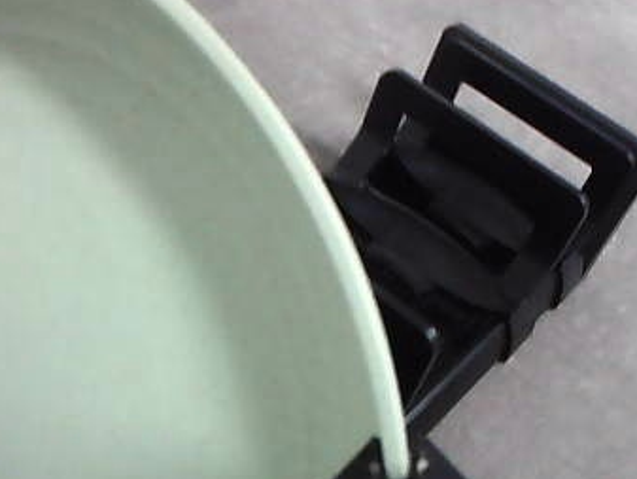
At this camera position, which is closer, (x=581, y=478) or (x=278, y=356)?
(x=278, y=356)

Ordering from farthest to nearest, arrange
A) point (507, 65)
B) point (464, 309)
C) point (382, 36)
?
point (382, 36), point (507, 65), point (464, 309)

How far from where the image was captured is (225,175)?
0.145 m

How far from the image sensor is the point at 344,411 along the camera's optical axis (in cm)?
13.5

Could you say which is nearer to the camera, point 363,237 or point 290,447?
point 290,447

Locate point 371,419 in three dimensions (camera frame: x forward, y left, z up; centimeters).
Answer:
(12.7, -0.8, -2.7)

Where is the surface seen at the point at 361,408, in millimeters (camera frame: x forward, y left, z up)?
(130, -7, -26)

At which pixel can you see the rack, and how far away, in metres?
(507, 228), 0.371 metres

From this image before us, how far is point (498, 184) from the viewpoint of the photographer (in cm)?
36.6

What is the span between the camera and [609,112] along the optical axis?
55.0 cm

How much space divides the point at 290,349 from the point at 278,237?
0.76 inches

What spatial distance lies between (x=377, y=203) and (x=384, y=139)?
1.14 inches

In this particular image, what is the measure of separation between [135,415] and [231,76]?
0.224 feet

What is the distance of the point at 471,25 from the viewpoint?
588 millimetres

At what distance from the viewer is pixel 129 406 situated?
0.161 m

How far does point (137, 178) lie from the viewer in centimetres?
15.8

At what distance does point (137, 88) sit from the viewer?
0.150 meters

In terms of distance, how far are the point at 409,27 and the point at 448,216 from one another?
212 mm
